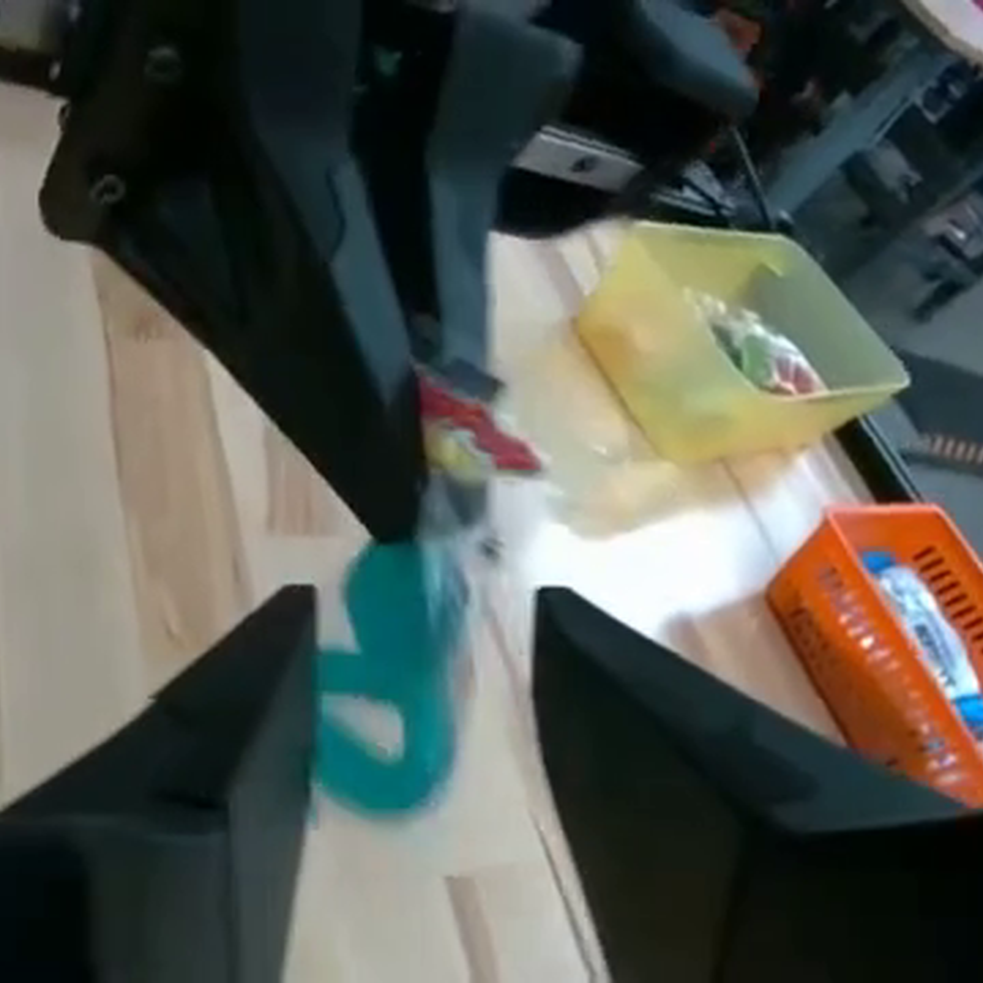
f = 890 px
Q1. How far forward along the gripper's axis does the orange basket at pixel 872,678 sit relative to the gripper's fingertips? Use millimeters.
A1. 249

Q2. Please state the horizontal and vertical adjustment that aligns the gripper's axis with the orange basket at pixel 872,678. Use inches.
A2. 8.6 right / 6.5 down

